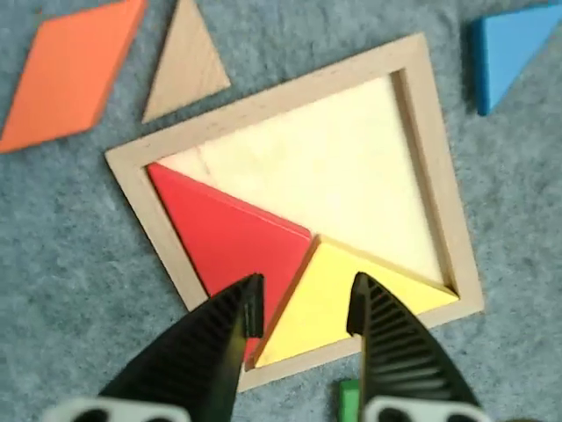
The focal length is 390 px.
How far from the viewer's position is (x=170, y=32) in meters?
0.13

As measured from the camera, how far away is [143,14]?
0.447 ft

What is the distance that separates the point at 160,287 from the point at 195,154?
63 mm

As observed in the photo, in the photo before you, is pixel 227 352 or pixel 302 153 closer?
pixel 227 352

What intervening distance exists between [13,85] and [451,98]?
0.16 meters

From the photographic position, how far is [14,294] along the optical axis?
0.559 ft

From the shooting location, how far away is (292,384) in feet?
0.64

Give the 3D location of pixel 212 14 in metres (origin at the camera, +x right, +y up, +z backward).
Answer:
(-0.027, 0.068, -0.138)

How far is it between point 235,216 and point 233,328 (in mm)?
62

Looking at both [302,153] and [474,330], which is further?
[474,330]

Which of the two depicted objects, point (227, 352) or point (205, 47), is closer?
point (227, 352)

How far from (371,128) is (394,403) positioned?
0.10 m

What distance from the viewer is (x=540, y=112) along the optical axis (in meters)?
0.16

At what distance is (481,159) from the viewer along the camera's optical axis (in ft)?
0.53

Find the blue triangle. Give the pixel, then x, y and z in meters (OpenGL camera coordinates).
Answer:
[514, 45], at (0.078, 0.058, -0.139)

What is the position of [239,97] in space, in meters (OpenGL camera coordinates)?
(-0.019, 0.043, -0.148)

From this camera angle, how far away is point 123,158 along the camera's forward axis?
0.473 feet

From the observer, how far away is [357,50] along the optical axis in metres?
0.14
